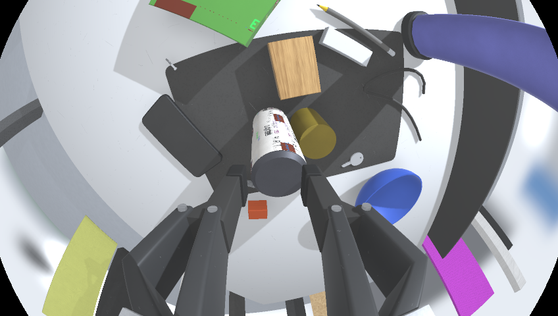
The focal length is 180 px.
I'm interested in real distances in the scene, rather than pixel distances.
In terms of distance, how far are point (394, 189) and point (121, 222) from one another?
2.186 metres

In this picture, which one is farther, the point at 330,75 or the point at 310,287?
the point at 310,287

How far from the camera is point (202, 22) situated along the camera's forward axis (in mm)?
147

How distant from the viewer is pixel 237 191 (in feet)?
0.346

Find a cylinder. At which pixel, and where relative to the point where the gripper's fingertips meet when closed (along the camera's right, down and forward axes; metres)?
(312,133), offset (0.044, -0.045, 0.086)

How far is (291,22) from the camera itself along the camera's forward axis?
0.656 feet

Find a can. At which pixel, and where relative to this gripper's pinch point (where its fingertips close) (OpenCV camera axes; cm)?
[275,155], offset (0.0, -1.8, 2.1)

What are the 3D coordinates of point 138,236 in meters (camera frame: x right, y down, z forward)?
(-1.507, 0.844, 1.447)

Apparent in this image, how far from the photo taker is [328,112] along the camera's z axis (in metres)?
0.276

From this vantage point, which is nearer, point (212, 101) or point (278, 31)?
point (278, 31)

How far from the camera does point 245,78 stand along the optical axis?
23.6 centimetres

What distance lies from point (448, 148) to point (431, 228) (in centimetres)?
65.5

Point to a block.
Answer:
(295, 67)

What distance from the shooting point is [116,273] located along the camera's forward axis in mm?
1269

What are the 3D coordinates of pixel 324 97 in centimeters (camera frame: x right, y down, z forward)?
(6.9, -9.1, 26.2)

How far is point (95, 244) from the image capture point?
121.1 cm

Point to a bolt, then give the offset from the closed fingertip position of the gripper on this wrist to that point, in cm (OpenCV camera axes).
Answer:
(168, 60), offset (-15.2, -15.2, 7.0)

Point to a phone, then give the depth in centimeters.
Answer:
(181,136), 26.0 centimeters

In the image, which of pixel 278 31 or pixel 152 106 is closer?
pixel 278 31

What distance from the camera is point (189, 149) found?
0.274 m

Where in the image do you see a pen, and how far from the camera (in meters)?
(357, 28), 0.200 meters

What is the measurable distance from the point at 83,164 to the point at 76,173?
159.4 centimetres

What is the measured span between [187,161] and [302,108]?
0.206 m
